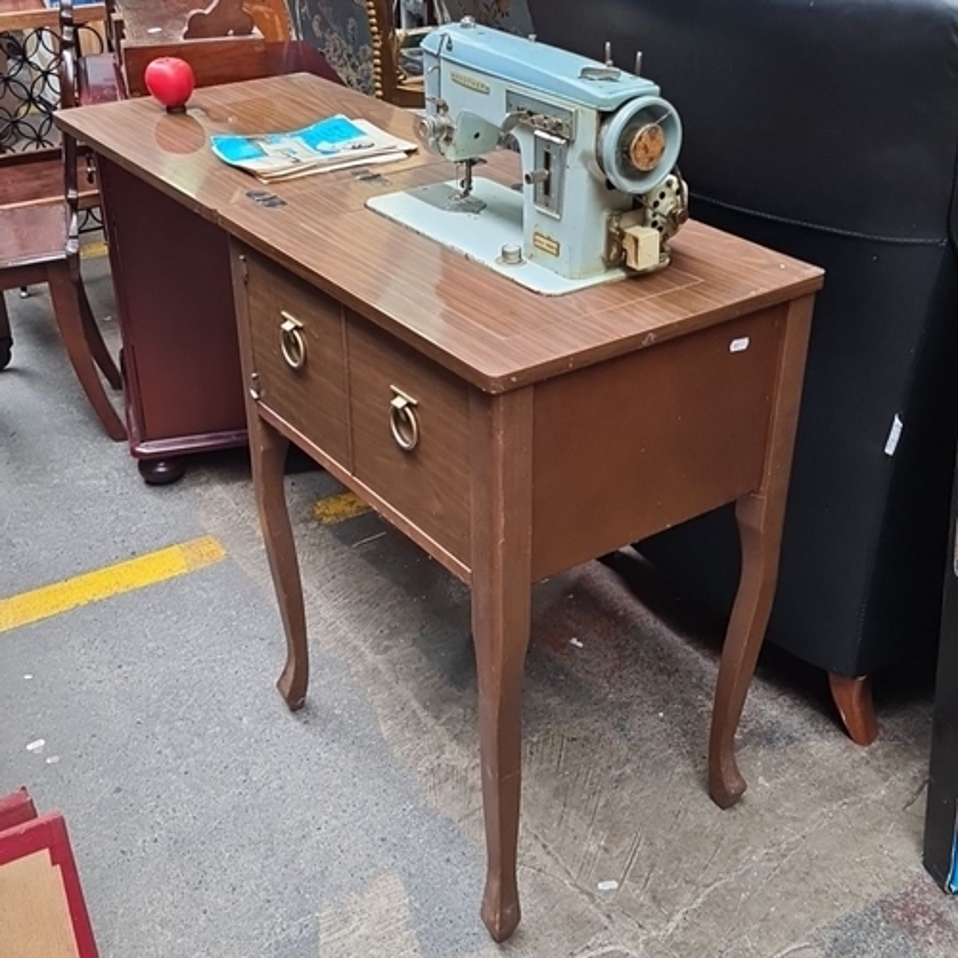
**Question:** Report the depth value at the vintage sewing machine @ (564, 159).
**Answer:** 7.1 ft

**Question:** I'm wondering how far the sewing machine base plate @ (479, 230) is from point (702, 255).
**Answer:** 0.9 ft

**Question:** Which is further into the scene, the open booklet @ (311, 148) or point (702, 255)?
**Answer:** the open booklet @ (311, 148)

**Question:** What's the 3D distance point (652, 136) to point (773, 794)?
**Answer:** 3.3 ft

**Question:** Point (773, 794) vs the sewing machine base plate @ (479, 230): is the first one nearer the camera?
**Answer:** no

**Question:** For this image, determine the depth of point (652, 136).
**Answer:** 7.0 ft

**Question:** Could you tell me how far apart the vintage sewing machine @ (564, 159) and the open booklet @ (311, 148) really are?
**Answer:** 1.9 ft

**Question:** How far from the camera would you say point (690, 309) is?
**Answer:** 7.0 ft

